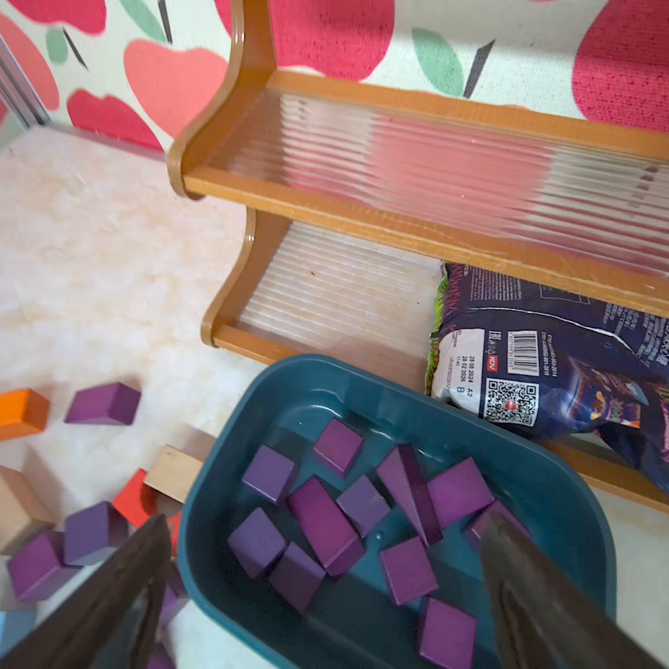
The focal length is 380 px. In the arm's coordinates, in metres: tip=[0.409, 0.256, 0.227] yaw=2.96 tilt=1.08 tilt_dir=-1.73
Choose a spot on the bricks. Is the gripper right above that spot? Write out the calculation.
Bricks: pixel (459, 491)
Going straight down, the gripper lands at: (335, 580)
Error right in the image ≈ 0.089 m
Error up in the image ≈ 0.049 m
Image right, in the arm's axes = (cos(yaw), sin(yaw)) = (cos(2.96), sin(2.96)) = (-0.984, 0.181)
Image up, in the arm's axes = (-sin(yaw), cos(yaw)) = (-0.181, -0.984)
Move = error right * image right + error up * image up = 0.089 * (-0.984, 0.181) + 0.049 * (-0.181, -0.984) = (-0.096, -0.032) m
Target = tip + move = (0.409, 0.256) + (-0.096, -0.032) = (0.313, 0.224) m
Distance to move = sqrt((-0.096)^2 + (-0.032)^2) = 0.101 m
Lined up (within 0.02 m)? 0.101 >= 0.02, so no
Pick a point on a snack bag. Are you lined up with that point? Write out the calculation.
Snack bag: pixel (566, 359)
Going straight down, the gripper lands at: (335, 580)
Error right in the image ≈ 0.162 m
Error up in the image ≈ 0.117 m
Image right, in the arm's axes = (cos(yaw), sin(yaw)) = (cos(2.96), sin(2.96)) = (-0.984, 0.181)
Image up, in the arm's axes = (-sin(yaw), cos(yaw)) = (-0.181, -0.984)
Move = error right * image right + error up * image up = 0.162 * (-0.984, 0.181) + 0.117 * (-0.181, -0.984) = (-0.181, -0.086) m
Target = tip + move = (0.409, 0.256) + (-0.181, -0.086) = (0.228, 0.170) m
Distance to move = sqrt((-0.181)^2 + (-0.086)^2) = 0.200 m
Lined up (within 0.02 m)? 0.200 >= 0.02, so no
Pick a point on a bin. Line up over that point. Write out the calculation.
Bin: pixel (306, 364)
Going straight down, the gripper lands at: (335, 580)
Error right in the image ≈ -0.019 m
Error up in the image ≈ 0.128 m
Image right, in the arm's axes = (cos(yaw), sin(yaw)) = (cos(2.96), sin(2.96)) = (-0.984, 0.181)
Image up, in the arm's axes = (-sin(yaw), cos(yaw)) = (-0.181, -0.984)
Move = error right * image right + error up * image up = -0.019 * (-0.984, 0.181) + 0.128 * (-0.181, -0.984) = (-0.004, -0.129) m
Target = tip + move = (0.409, 0.256) + (-0.004, -0.129) = (0.405, 0.127) m
Distance to move = sqrt((-0.004)^2 + (-0.129)^2) = 0.129 m
Lined up already (within 0.02 m)? 0.129 >= 0.02, so no
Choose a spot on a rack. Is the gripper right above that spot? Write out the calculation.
Rack: pixel (420, 115)
Going straight down, the gripper lands at: (335, 580)
Error right in the image ≈ 0.072 m
Error up in the image ≈ 0.276 m
Image right, in the arm's axes = (cos(yaw), sin(yaw)) = (cos(2.96), sin(2.96)) = (-0.984, 0.181)
Image up, in the arm's axes = (-sin(yaw), cos(yaw)) = (-0.181, -0.984)
Move = error right * image right + error up * image up = 0.072 * (-0.984, 0.181) + 0.276 * (-0.181, -0.984) = (-0.121, -0.259) m
Target = tip + move = (0.409, 0.256) + (-0.121, -0.259) = (0.288, -0.003) m
Distance to move = sqrt((-0.121)^2 + (-0.259)^2) = 0.286 m
Lined up (within 0.02 m)? 0.286 >= 0.02, so no
